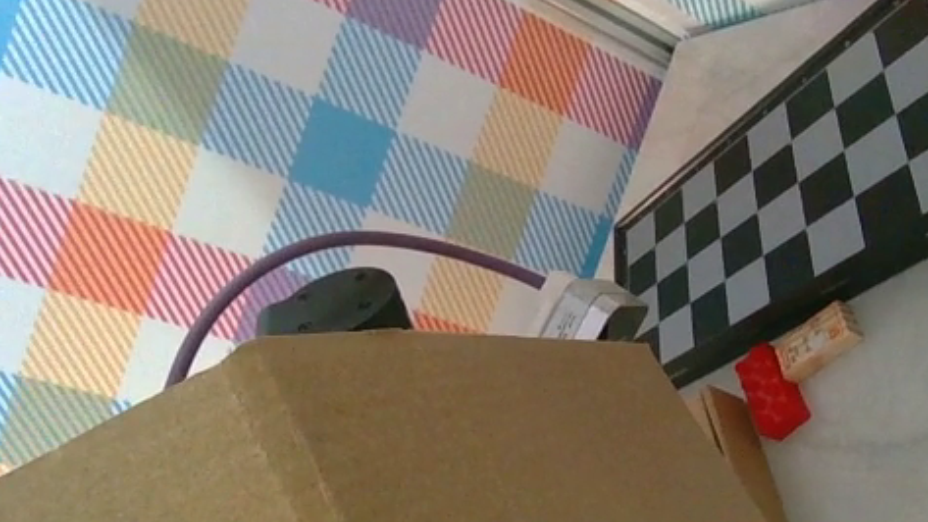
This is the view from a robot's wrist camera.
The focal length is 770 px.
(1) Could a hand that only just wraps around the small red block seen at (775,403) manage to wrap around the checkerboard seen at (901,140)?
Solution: no
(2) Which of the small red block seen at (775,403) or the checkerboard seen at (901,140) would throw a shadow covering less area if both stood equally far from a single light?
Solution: the small red block
